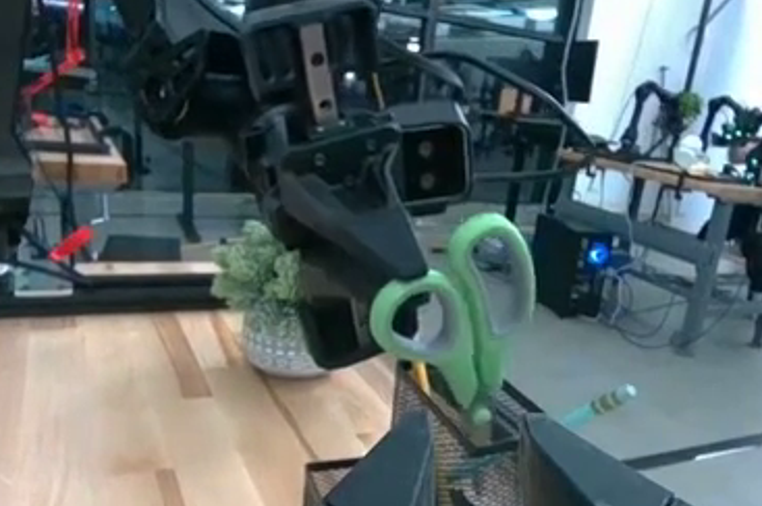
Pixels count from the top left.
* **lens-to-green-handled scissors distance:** 11 in
